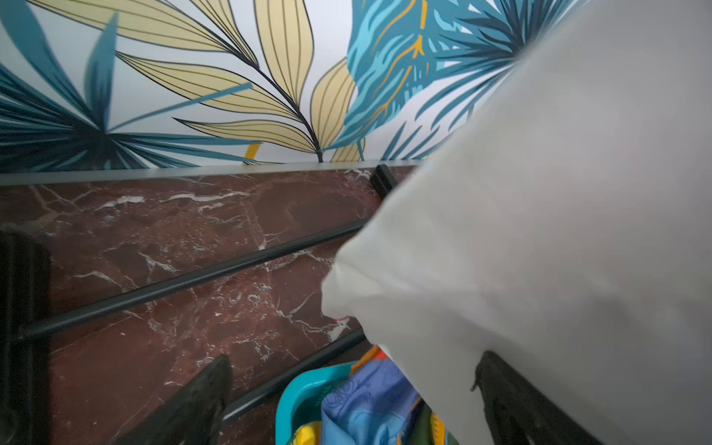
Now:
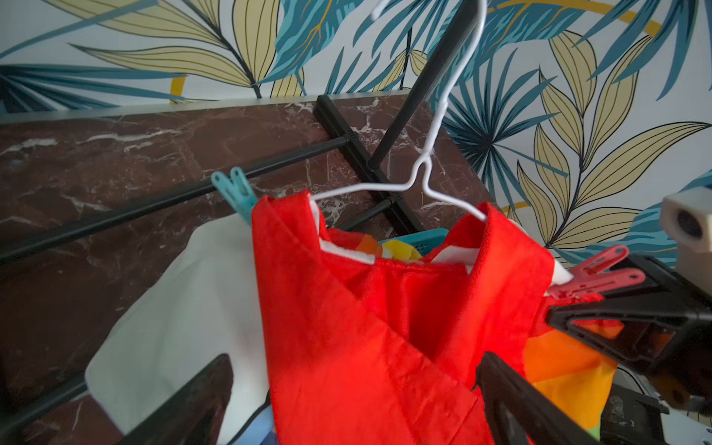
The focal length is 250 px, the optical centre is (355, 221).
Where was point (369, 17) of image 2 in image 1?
[435, 97]
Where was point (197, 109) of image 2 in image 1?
[265, 172]
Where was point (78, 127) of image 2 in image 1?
[163, 185]
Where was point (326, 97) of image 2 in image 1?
[384, 165]
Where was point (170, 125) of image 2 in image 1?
[241, 188]
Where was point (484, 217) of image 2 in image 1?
moved
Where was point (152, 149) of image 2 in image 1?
[222, 210]
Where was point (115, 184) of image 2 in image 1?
[185, 244]
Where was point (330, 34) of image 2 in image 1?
[396, 111]
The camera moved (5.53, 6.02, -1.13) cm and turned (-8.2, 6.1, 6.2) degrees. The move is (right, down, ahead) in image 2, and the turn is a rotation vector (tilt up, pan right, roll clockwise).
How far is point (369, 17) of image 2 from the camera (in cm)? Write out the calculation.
In image 1: (435, 97)
Lens distortion: small, but non-square pixels can throw off triangulation
Depth by eye ≈ 53.4 cm
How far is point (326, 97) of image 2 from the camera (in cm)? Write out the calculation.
In image 1: (384, 165)
Lens distortion: small, but non-square pixels can throw off triangulation
Depth by eye ≈ 54.7 cm
